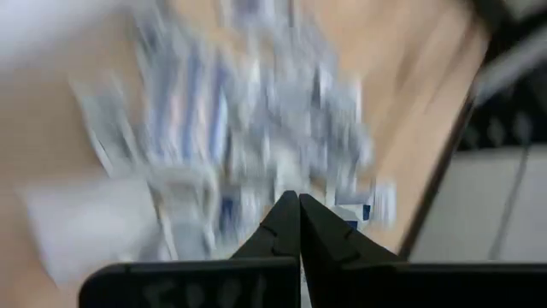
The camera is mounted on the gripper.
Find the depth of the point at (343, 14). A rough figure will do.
11 inches
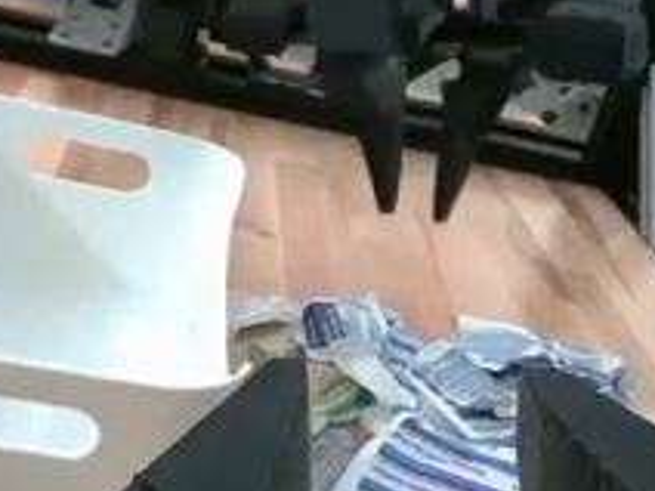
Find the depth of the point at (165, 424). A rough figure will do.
11 inches
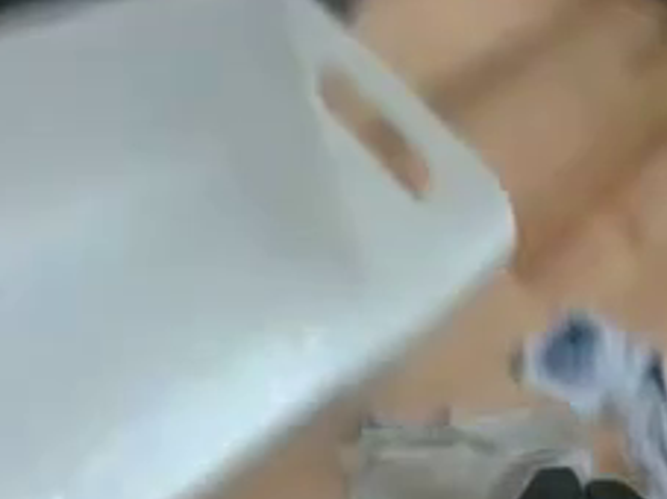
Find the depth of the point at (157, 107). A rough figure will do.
15 inches
